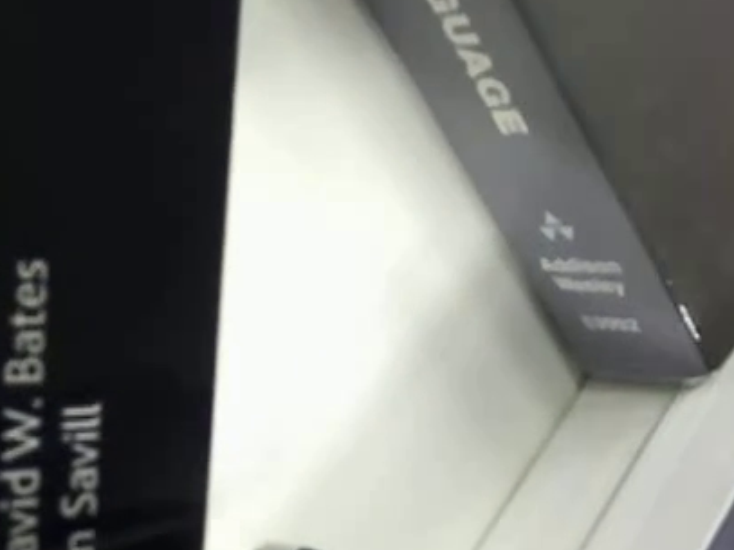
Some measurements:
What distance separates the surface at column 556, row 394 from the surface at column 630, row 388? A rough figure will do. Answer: 0.01 m.
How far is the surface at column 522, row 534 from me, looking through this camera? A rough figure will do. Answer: 0.19 m.
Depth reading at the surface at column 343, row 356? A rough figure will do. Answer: 0.16 m.
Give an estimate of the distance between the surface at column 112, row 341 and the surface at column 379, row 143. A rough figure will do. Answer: 0.06 m.
